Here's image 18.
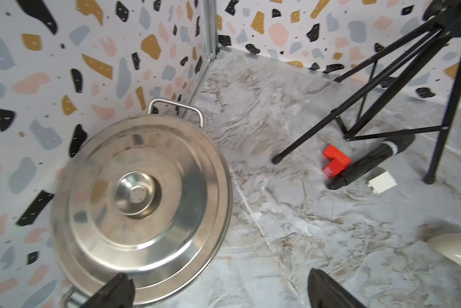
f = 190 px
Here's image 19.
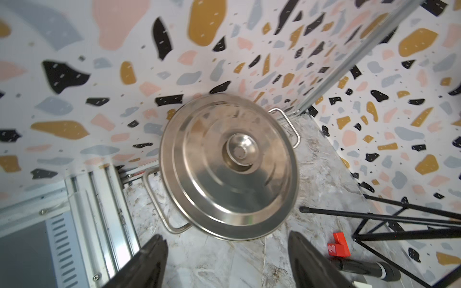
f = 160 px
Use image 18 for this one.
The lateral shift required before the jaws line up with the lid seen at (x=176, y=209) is 6 centimetres left.
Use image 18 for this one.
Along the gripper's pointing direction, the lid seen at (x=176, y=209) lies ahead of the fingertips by 15 centimetres.
